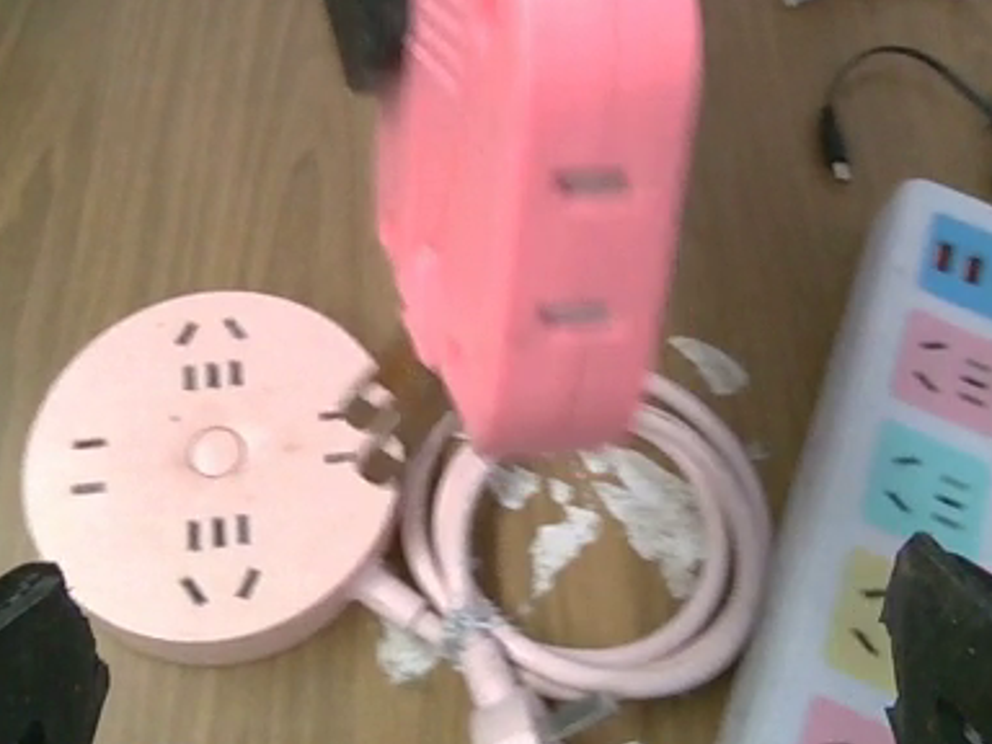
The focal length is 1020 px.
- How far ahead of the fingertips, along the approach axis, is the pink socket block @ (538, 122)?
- 1.1 centimetres
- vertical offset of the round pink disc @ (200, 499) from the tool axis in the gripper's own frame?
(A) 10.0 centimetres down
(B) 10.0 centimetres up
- (A) 10.0 centimetres down
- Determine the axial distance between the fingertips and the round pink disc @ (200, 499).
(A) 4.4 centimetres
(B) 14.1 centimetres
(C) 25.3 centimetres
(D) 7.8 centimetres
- (B) 14.1 centimetres
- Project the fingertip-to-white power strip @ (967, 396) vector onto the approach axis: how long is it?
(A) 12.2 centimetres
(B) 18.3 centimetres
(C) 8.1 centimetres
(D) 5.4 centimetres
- (B) 18.3 centimetres
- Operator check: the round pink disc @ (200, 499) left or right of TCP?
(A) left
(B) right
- (A) left
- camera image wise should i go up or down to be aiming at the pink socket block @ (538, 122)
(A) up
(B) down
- (A) up
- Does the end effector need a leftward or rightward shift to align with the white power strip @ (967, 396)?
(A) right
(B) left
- (A) right
